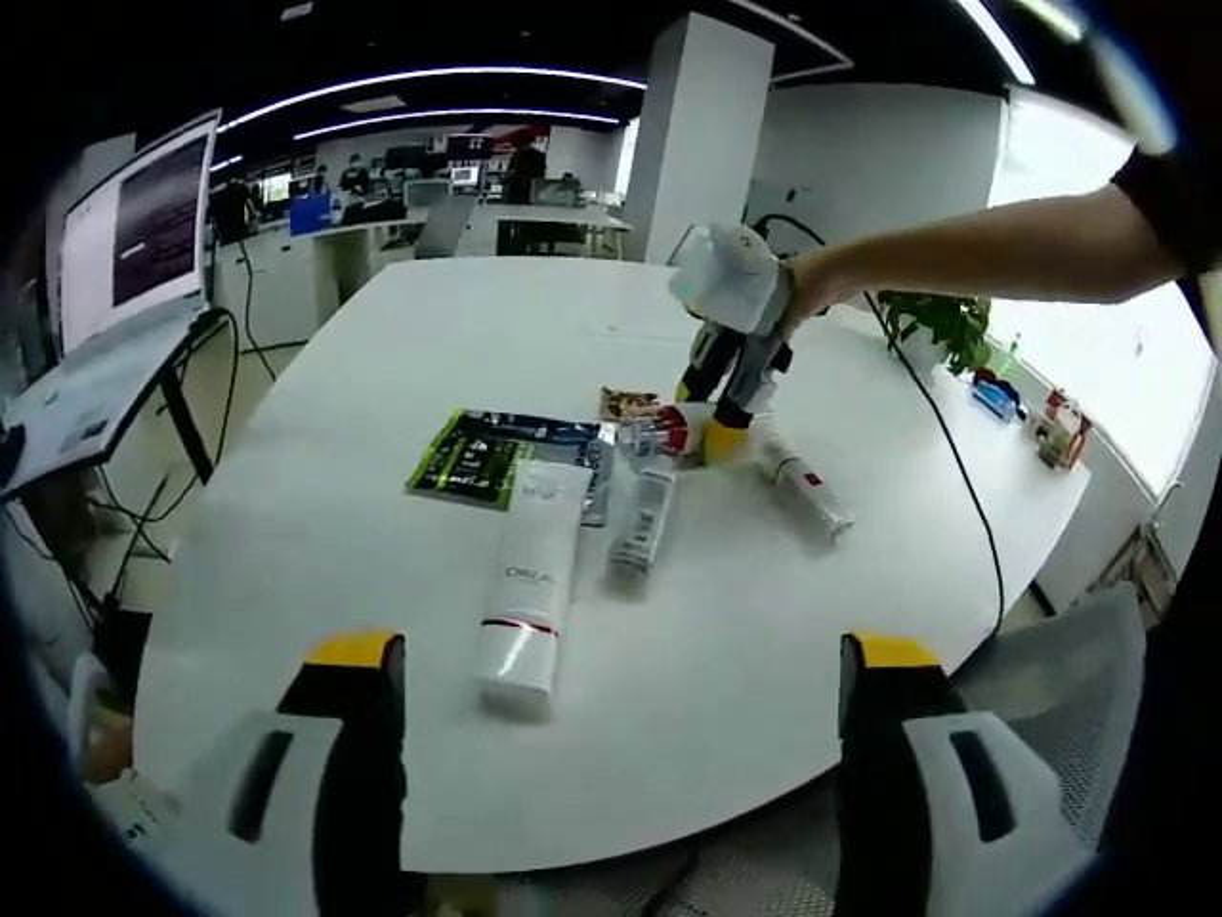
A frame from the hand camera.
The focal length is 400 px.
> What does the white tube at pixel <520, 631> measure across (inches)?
1.7 in
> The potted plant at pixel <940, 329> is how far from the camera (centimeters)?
70.3 cm
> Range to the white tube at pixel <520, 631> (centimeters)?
18.6 cm
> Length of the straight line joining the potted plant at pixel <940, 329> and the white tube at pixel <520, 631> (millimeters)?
1050 mm
